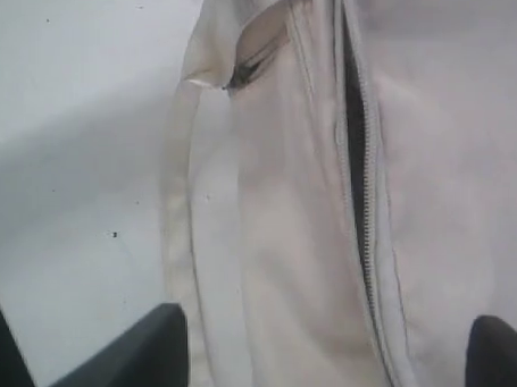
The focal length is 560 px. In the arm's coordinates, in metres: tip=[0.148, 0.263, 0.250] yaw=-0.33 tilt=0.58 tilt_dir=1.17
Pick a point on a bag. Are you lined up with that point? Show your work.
Bag: pixel (465, 128)
Spot straight below the gripper: (307, 341)
Error right in the image ≈ 0.074 m
Error up in the image ≈ 0.102 m
Image right, in the arm's axes = (cos(yaw), sin(yaw)) = (cos(-0.33), sin(-0.33)) = (0.946, -0.324)
Image up, in the arm's axes = (-sin(yaw), cos(yaw)) = (0.324, 0.946)
Move = error right · image right + error up · image up = 0.074 · (0.946, -0.324) + 0.102 · (0.324, 0.946) = (0.103, 0.073) m
New position = tip + move = (0.148, 0.263) + (0.103, 0.073) = (0.251, 0.336) m
Distance to move = √(0.103² + 0.073²) = 0.126 m
Lined up (within 0.02 m)? 0.126 ≥ 0.02, so no
